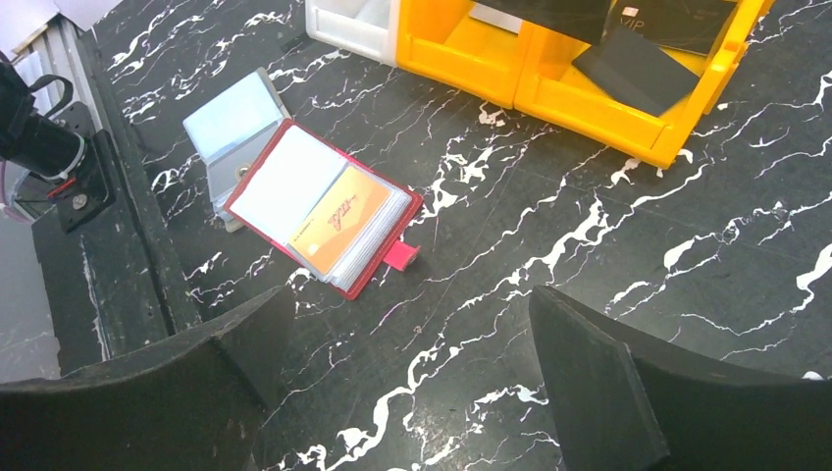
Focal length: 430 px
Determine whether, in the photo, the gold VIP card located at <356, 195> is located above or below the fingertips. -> above
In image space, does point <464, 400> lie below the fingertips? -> yes
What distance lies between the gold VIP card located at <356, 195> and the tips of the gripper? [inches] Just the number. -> 9
